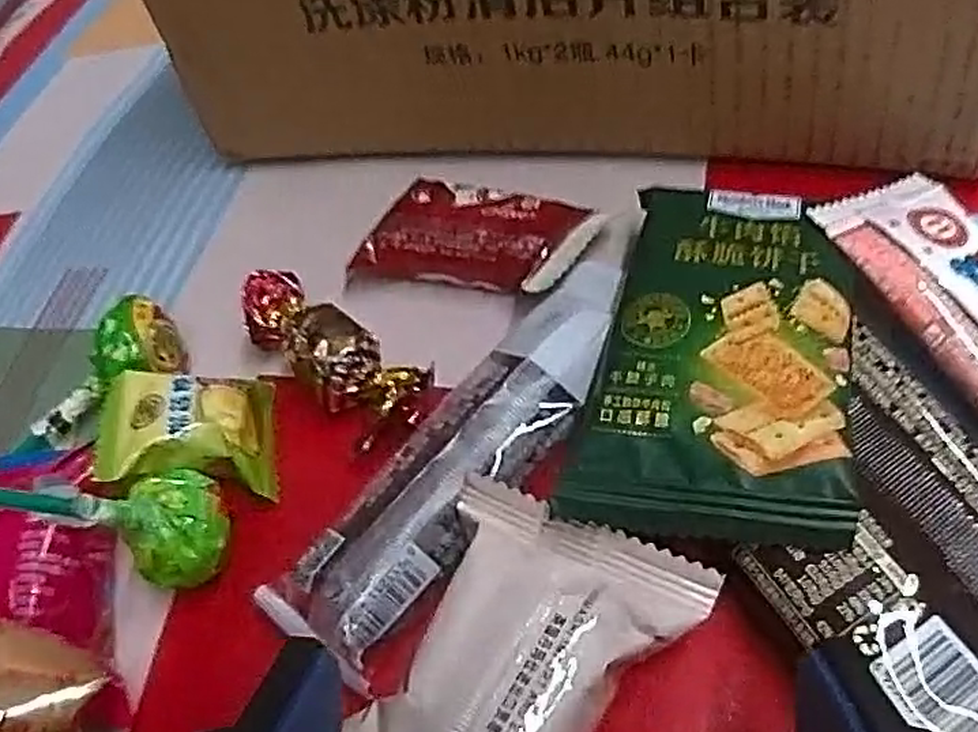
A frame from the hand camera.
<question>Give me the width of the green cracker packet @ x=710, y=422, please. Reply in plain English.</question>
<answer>Edge to edge, the green cracker packet @ x=710, y=422 spans 4.6 cm.</answer>
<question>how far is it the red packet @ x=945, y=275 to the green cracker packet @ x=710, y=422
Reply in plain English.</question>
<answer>Measured point to point, the red packet @ x=945, y=275 and the green cracker packet @ x=710, y=422 are 6.4 cm apart.</answer>
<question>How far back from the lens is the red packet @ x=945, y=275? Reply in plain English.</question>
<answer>Along the camera's viewing axis, the red packet @ x=945, y=275 is 16.1 cm out.</answer>
